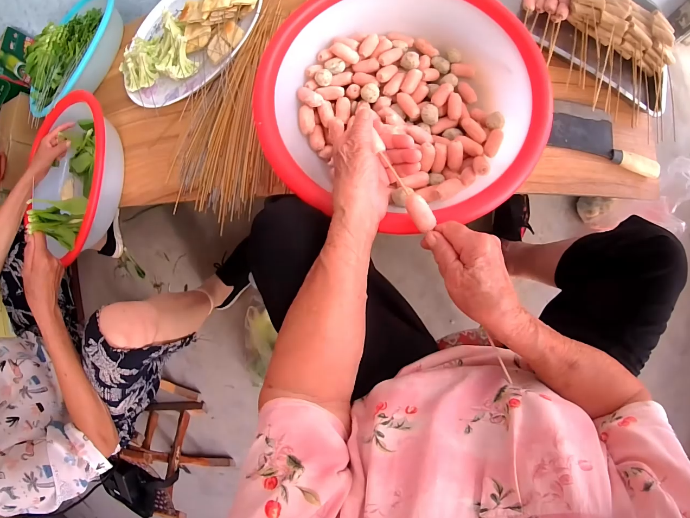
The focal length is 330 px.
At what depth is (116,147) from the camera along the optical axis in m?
0.535

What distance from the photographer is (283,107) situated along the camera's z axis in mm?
432

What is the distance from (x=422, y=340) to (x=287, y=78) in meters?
0.415

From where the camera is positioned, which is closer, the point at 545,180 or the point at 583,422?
the point at 583,422

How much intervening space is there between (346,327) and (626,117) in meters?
0.556

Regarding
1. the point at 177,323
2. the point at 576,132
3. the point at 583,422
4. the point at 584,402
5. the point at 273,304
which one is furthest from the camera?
the point at 177,323

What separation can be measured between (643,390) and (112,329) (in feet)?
2.101

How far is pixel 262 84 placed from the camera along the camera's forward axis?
0.382 m

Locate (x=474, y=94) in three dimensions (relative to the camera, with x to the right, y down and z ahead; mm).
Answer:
(190, -244, 425)

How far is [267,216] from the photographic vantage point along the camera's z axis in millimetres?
357

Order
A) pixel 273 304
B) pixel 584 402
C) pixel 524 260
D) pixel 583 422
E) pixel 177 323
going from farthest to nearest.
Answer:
pixel 524 260
pixel 177 323
pixel 273 304
pixel 584 402
pixel 583 422

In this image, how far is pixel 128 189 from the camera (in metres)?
0.579

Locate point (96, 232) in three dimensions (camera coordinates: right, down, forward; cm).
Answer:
(-50.9, -4.5, 53.9)

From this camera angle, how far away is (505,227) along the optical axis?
64.3cm

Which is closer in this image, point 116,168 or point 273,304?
point 273,304

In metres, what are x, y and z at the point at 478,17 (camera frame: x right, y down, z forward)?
(0.176, -0.328, 0.339)

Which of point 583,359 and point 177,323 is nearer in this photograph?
point 583,359

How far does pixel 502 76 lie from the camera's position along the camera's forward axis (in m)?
0.373

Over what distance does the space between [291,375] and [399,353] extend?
0.171 m

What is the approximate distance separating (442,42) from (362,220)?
13.17 inches

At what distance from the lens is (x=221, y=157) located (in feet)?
1.705

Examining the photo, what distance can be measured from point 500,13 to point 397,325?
1.435ft

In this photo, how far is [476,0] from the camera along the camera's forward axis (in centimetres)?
31.3
